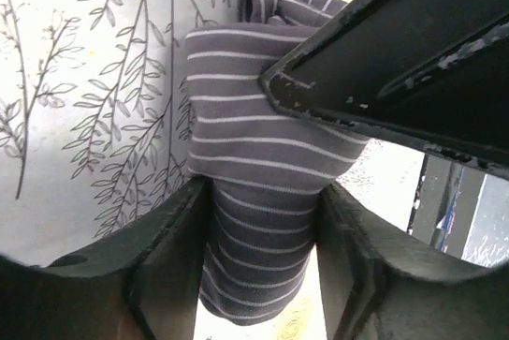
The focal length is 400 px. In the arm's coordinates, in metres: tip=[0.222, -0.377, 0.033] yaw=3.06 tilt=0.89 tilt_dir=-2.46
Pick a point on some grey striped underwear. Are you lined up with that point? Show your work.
Grey striped underwear: at (273, 156)
Spot straight below the gripper: (265, 186)
Offset right in the image: about -0.014 m
Offset up in the image: about 0.020 m
Image right, in the arm's axes = (cos(yaw), sin(yaw)) = (cos(3.06), sin(3.06)) = (-0.997, 0.082)
Image up, in the arm's axes = (-sin(yaw), cos(yaw)) = (-0.082, -0.997)
Move = offset right * image right + offset up * image up = -0.014 * (-0.997, 0.082) + 0.020 * (-0.082, -0.997) = (0.012, -0.021) m
Target = tip + move = (0.222, -0.377) + (0.012, -0.021) = (0.234, -0.398) m
Distance to move = sqrt(0.012^2 + (-0.021)^2) = 0.024 m
Lined up (within 0.02 m)? 0.024 >= 0.02, so no
